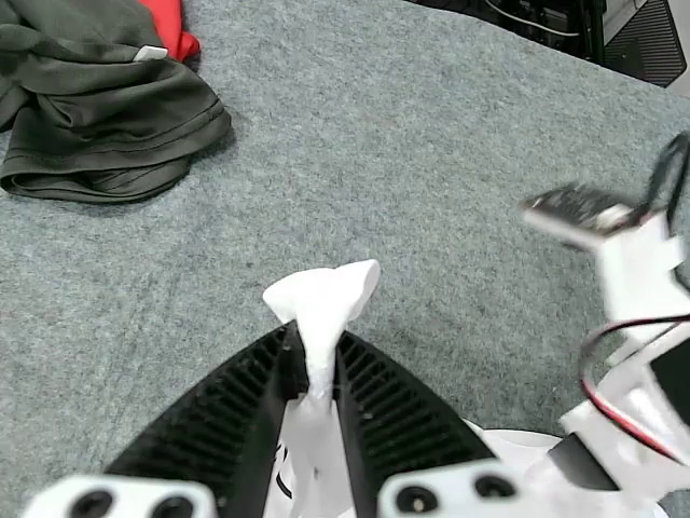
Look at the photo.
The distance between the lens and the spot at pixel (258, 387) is 4 in.
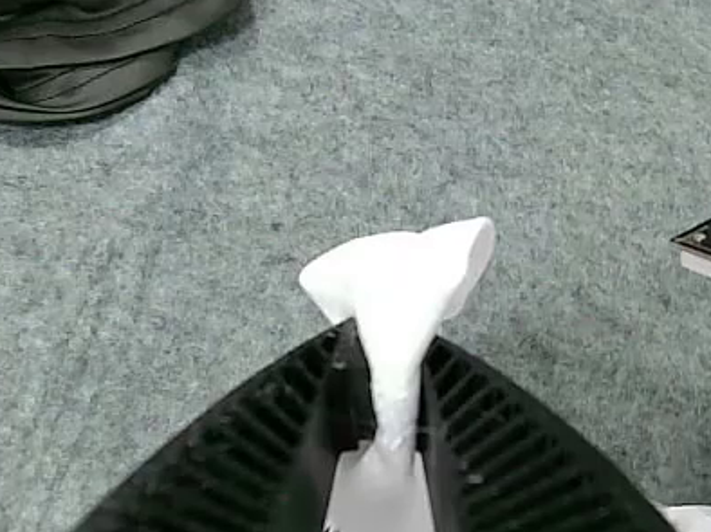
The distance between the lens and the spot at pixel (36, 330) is 11 in.
